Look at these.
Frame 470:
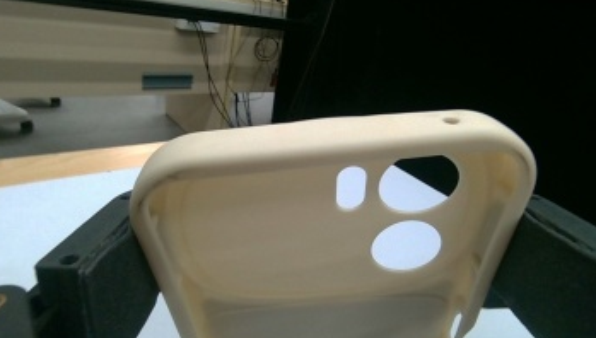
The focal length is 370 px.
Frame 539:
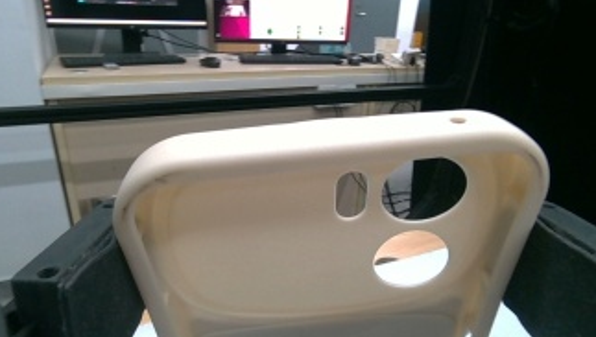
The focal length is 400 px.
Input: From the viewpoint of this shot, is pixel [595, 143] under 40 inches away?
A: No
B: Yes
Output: A: No
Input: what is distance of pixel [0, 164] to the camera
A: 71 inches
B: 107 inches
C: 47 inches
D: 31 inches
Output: C: 47 inches
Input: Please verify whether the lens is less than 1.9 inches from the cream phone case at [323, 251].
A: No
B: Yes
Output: A: No
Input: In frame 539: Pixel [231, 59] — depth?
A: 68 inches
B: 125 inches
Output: A: 68 inches
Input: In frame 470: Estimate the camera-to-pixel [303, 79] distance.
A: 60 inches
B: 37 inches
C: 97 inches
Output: A: 60 inches
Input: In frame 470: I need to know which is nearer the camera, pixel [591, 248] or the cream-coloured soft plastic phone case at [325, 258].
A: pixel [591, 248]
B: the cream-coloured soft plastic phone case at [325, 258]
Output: A: pixel [591, 248]
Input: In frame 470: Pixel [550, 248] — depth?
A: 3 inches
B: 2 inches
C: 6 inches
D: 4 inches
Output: A: 3 inches
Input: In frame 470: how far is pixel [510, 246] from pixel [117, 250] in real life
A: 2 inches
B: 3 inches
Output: B: 3 inches
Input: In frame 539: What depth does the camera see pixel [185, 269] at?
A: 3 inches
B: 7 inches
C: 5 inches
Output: A: 3 inches
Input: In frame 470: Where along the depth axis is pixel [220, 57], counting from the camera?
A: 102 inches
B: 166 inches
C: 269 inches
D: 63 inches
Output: D: 63 inches
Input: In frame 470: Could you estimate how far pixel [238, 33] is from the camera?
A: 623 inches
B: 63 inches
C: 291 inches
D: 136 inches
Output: B: 63 inches
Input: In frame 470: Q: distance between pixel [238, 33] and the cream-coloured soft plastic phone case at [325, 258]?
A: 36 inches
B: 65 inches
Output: B: 65 inches
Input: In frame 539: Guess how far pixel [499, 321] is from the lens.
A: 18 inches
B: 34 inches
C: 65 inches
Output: A: 18 inches
